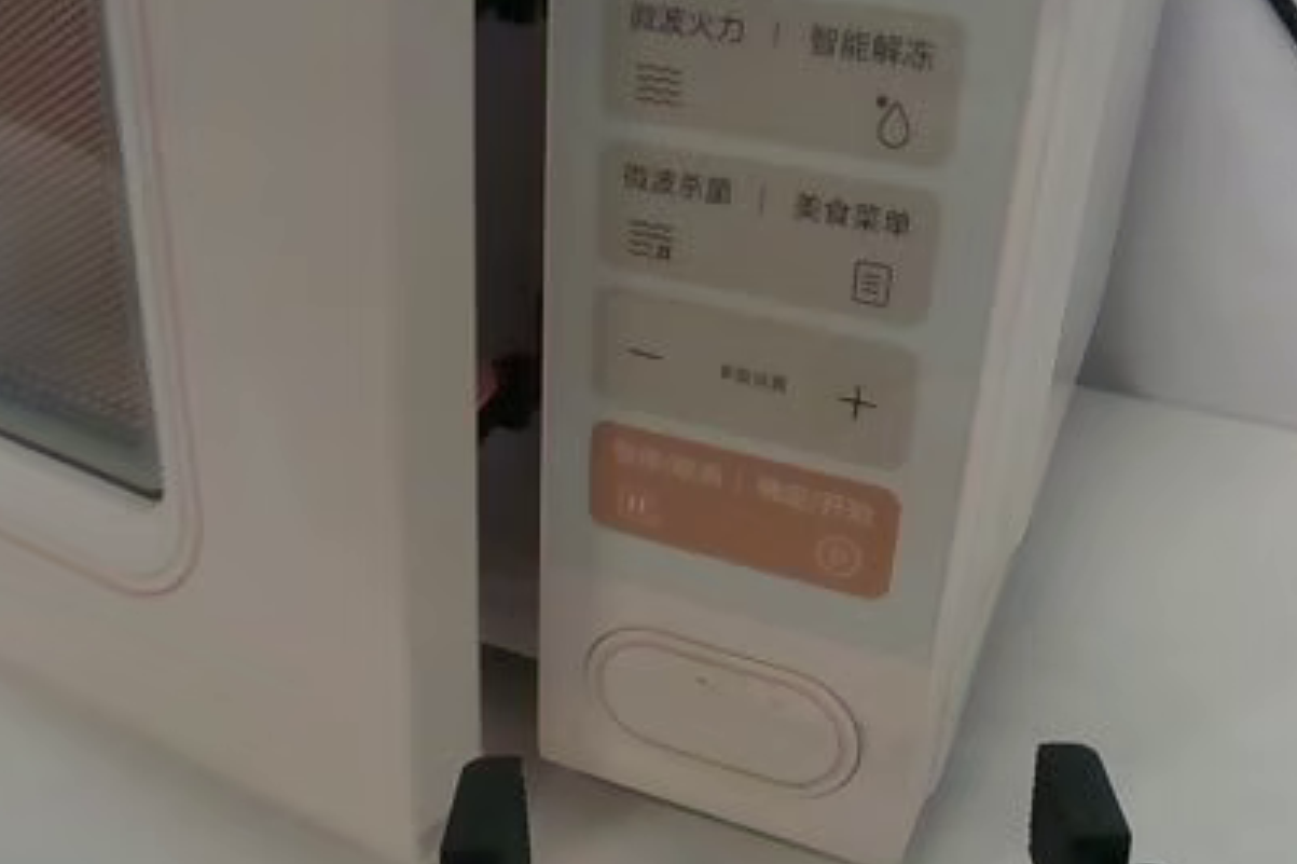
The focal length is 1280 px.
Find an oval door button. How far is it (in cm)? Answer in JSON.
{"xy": [722, 720], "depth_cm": 25.2}
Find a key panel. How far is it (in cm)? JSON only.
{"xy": [761, 231], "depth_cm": 20.9}
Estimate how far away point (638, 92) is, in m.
0.208
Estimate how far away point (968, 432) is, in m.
0.209
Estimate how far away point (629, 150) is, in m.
0.212
